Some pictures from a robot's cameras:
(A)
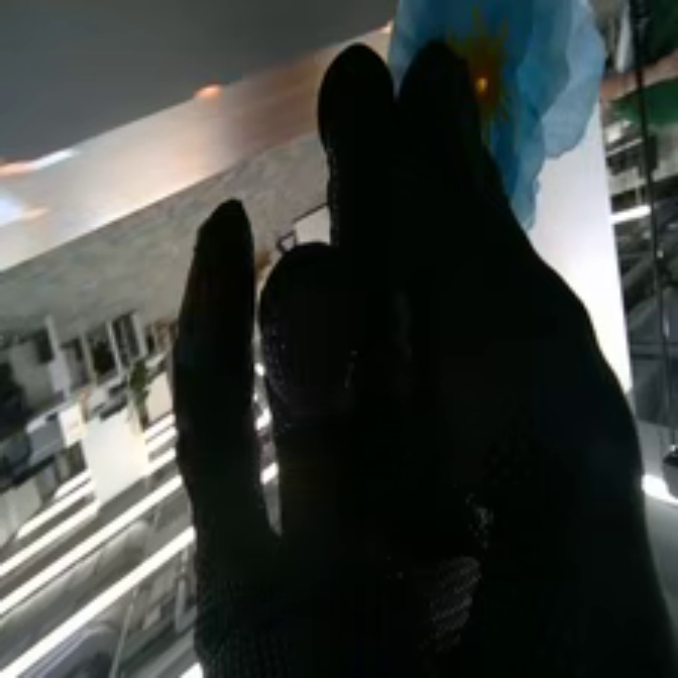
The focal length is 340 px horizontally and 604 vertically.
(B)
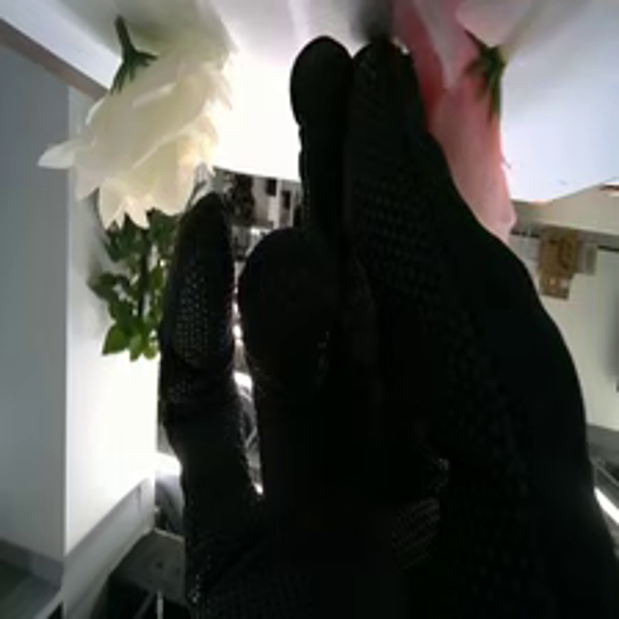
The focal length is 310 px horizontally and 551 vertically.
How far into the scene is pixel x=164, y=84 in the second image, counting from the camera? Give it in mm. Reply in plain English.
The camera depth at pixel x=164, y=84 in the second image is 123 mm.
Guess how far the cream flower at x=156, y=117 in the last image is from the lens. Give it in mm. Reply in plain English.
The cream flower at x=156, y=117 in the last image sits 124 mm from the camera.
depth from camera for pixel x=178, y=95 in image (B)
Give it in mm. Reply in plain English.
The depth of pixel x=178, y=95 in image (B) is 125 mm.
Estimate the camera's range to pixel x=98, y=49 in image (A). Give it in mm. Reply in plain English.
The distance from the camera to pixel x=98, y=49 in image (A) comes out to 160 mm.
